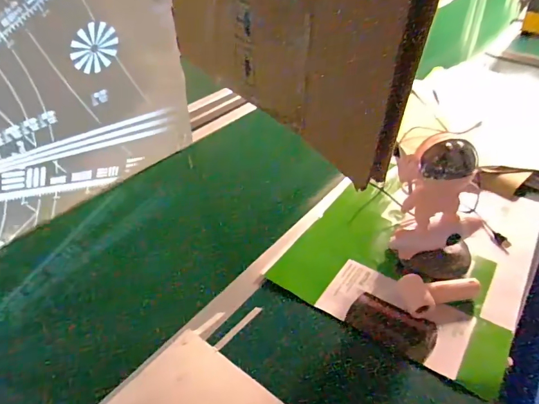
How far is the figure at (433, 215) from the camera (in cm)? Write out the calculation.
Opposite edges: (444, 133), (433, 281)
Actual size ≈ 23.2 cm
Size in pixels = √((444 − 433)² + (281 − 133)²) = 148 px
Focal length ≈ 390 px
Distance from the camera = focal length × actual size ÷ size in pixels = 390 × 23.2 ÷ 148 = 61.1 cm
